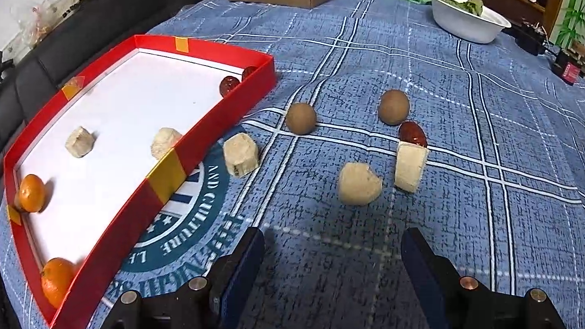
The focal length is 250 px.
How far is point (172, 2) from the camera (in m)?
0.83
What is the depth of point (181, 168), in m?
0.14
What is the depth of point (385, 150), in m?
0.17
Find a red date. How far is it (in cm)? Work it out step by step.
Pixel: (412, 133)
Endpoints: (398, 128), (426, 136)
Apparent size = sqrt((426 - 398)^2 + (136 - 128)^2) = 29 px
Real size ≈ 2.0 cm
Depth = focal length * real size / apparent size = 250 * 2.0 / 29 = 17.2 cm
